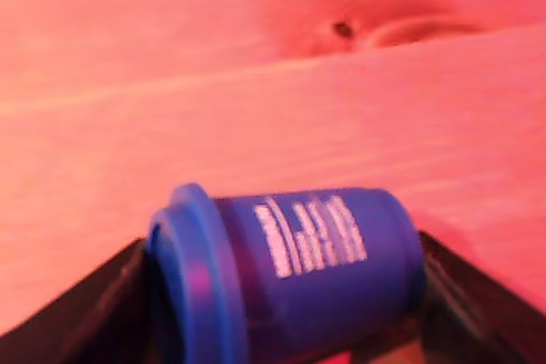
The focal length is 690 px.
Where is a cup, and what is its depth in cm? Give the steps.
Location: (268, 282)
Opposite edges: (154, 301), (423, 275)
Span in pixels = √((423 − 154)² + (301 − 275)²) = 270 px
Real span ≈ 4.5 cm
Depth = focal length × real span ÷ span in pixels = 690 × 4.5 ÷ 270 = 11.5 cm
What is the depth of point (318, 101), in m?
0.165
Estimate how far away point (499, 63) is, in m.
0.173
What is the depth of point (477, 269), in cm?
10.9
